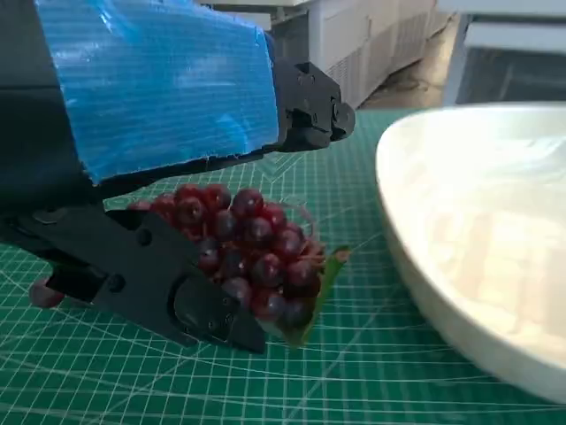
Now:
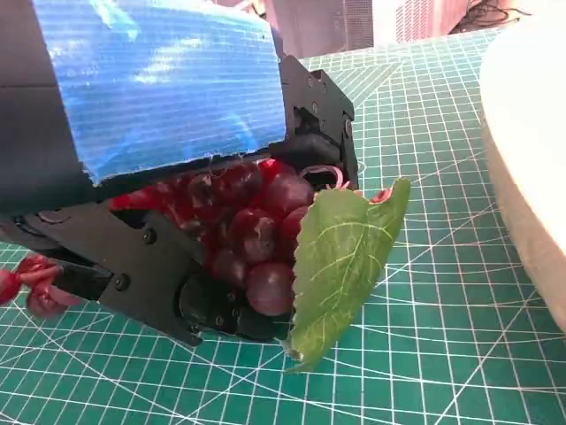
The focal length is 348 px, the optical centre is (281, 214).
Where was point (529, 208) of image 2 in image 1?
[392, 224]
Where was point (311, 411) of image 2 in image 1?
[274, 347]
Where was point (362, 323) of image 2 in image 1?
hidden
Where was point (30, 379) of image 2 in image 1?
[58, 342]
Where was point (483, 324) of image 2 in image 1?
[375, 297]
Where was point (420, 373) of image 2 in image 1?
[339, 324]
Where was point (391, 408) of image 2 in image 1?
[322, 343]
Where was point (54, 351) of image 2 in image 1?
[75, 323]
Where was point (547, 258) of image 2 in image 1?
[399, 249]
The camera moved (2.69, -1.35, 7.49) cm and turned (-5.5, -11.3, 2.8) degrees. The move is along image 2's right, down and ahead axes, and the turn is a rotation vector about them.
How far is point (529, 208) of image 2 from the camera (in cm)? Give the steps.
Match in image 1: (392, 224)
Lens distortion: small
Corrected for the turn = (392, 224) rotated by (5.5, 11.3, -2.8) degrees = (474, 182)
Disparity in x = 474 − 529 = -55 px
Pixels from centre = 474 − 281 = 193 px
Depth = (focal length × move right − pixels from centre × move ahead) ÷ disparity = (348 × 2.69 − 193 × 7.49) ÷ (-55) = (936.12 − 1445.57) ÷ (-55) = -509.45 ÷ (-55) = 9.3 cm
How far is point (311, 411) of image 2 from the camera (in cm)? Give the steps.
Match in image 1: (274, 347)
Lens distortion: small
Corrected for the turn = (274, 347) rotated by (5.5, 11.3, -2.8) degrees = (348, 310)
Disparity in y = 310 − 411 = -101 px
Pixels from centre = 310 − 214 = 96 px
Depth = (focal length × move down − pixels from centre × move ahead) ÷ disparity = (348 × (-1.35) − 96 × 7.49) ÷ (-101) = (-469.8 − 719.04) ÷ (-101) = -1188.84 ÷ (-101) = 11.8 cm
